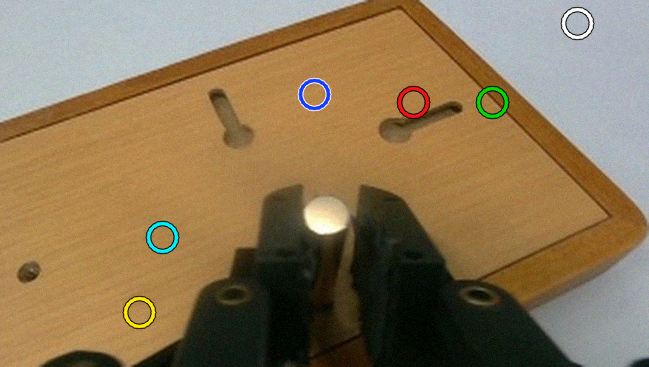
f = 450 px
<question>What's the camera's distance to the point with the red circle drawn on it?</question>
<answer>~5.9 inches</answer>
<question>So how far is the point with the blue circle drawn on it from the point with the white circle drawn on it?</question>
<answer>~5.1 inches</answer>
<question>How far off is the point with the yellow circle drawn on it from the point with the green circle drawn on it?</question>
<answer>~4.8 inches</answer>
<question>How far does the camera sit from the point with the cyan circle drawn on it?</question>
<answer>~4.8 inches</answer>
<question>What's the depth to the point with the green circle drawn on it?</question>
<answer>~5.9 inches</answer>
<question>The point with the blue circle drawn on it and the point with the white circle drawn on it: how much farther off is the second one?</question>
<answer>~2.1 inches</answer>
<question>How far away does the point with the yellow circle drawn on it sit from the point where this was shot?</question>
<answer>~4.2 inches</answer>
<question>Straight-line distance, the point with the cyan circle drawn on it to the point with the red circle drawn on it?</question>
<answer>~3.5 inches</answer>
